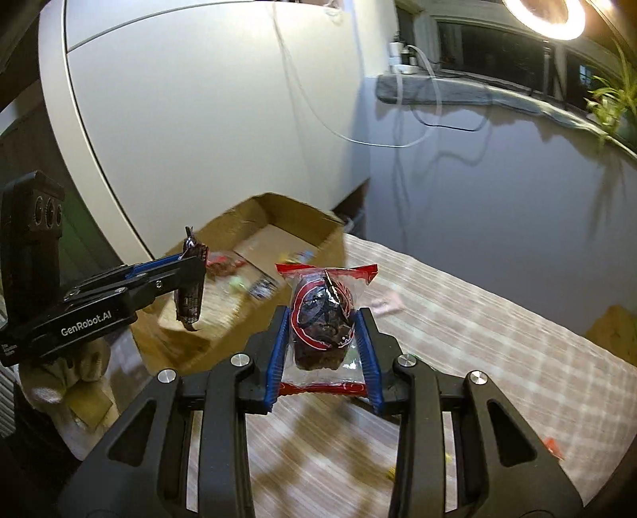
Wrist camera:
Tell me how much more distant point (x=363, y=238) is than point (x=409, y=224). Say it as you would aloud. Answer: one hundred fifty-six millimetres
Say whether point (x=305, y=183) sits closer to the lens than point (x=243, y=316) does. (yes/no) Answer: no
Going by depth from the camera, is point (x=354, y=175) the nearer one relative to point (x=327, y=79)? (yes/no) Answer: no
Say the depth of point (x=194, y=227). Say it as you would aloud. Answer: three hundred forty-seven millimetres
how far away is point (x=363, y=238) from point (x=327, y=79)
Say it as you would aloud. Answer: five hundred eighty-seven millimetres
